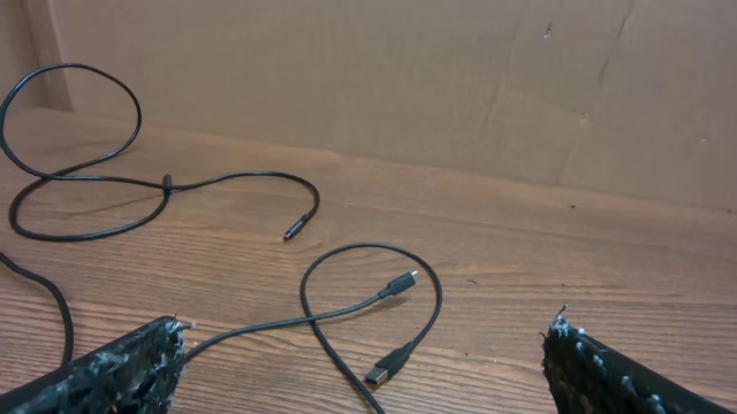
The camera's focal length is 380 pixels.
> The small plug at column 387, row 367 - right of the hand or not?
yes
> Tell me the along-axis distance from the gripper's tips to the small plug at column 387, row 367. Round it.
The forward distance from the fingertips along the tool axis to the small plug at column 387, row 367 is 0.13 meters.
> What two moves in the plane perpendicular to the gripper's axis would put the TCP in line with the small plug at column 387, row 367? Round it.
The alignment correction needed for the small plug at column 387, row 367 in the gripper's frame is 0.01 meters to the right and 0.16 meters down.
